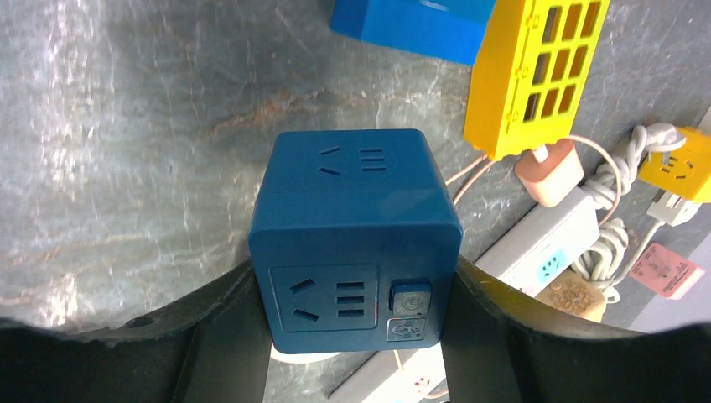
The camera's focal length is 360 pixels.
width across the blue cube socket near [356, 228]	5.9 cm
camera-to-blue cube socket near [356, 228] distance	9.8 cm
